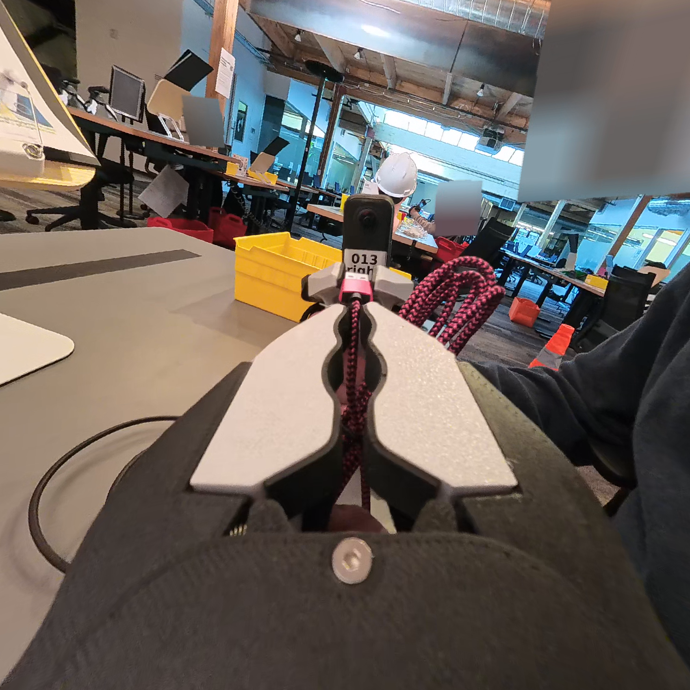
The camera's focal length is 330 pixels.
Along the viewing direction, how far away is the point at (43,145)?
Roughly 265 mm.
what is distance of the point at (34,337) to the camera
Roughly 333 mm.
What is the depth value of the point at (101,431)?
Roughly 249 mm.
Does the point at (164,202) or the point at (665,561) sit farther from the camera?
The point at (164,202).
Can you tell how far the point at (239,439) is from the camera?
Roughly 74 mm.
